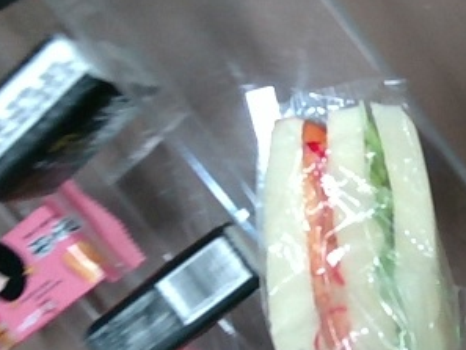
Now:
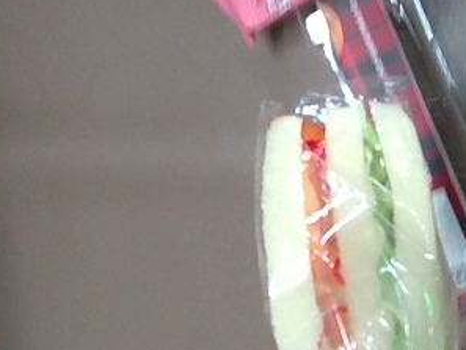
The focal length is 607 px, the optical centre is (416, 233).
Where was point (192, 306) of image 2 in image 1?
out of view
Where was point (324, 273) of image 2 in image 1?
moved
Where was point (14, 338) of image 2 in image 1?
out of view
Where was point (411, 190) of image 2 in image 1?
moved
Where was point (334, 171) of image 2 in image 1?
moved
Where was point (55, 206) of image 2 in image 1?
out of view
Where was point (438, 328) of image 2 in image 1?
moved
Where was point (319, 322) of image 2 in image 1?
moved
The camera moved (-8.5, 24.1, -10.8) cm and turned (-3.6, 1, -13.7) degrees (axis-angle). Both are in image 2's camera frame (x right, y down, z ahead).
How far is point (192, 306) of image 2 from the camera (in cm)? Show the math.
Match in image 1: out of view, so can't triangulate
Depth ≈ 57.0 cm
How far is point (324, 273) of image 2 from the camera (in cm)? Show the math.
Match in image 1: it moved, so can't triangulate
Depth ≈ 15.2 cm
